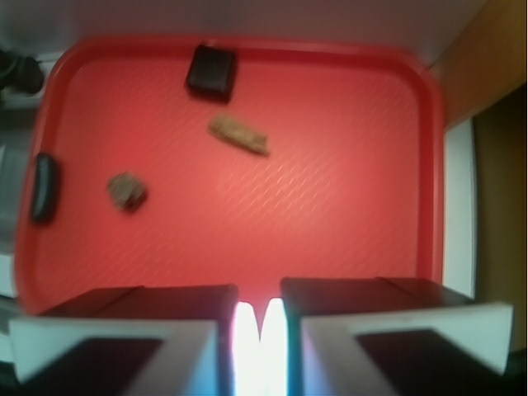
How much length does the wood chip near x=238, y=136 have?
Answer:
~6.6 centimetres
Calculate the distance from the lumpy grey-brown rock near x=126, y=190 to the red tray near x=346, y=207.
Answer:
~20.8 centimetres
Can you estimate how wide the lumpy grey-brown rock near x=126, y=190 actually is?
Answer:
~3.7 centimetres
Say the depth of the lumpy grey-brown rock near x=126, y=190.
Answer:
~24.9 centimetres
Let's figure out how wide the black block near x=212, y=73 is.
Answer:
~4.5 centimetres
